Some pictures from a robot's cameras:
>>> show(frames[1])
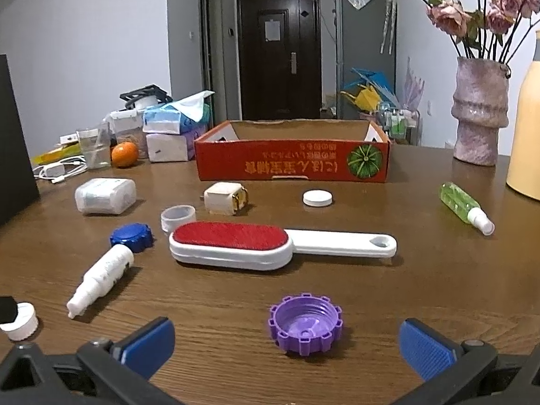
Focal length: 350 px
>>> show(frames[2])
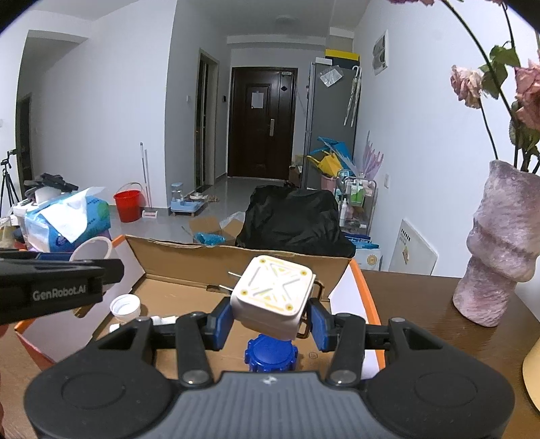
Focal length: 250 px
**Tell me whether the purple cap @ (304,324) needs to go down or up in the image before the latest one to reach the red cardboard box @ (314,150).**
up

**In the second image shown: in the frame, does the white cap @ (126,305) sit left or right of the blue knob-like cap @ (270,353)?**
left

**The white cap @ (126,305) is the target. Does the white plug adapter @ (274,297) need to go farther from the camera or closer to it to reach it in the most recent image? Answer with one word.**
farther

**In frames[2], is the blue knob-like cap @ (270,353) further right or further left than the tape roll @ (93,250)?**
right

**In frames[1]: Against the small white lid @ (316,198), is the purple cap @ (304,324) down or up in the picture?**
down

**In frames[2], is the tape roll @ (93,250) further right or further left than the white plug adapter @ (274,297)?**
left

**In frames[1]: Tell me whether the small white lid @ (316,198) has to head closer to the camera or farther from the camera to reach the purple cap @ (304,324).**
closer

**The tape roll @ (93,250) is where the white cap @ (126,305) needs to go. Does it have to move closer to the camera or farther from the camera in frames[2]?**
closer

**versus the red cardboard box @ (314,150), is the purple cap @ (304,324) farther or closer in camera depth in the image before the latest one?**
closer

